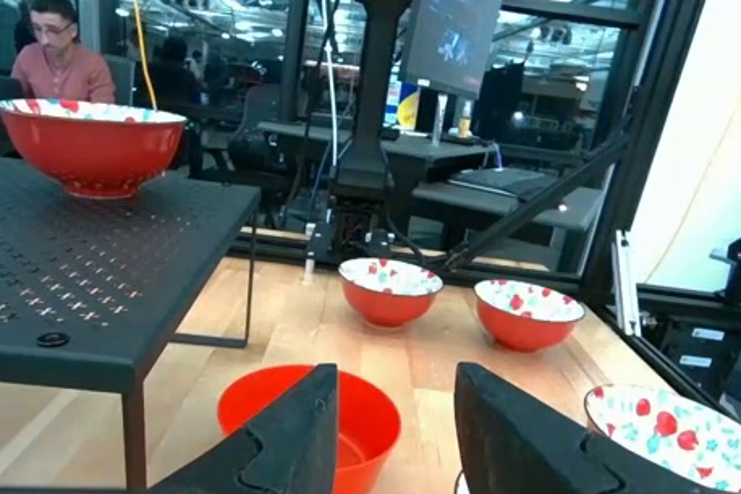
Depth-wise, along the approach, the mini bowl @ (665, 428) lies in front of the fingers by 21 cm.
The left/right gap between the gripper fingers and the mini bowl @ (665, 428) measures 22 cm right.
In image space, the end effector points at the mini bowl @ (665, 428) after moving down.
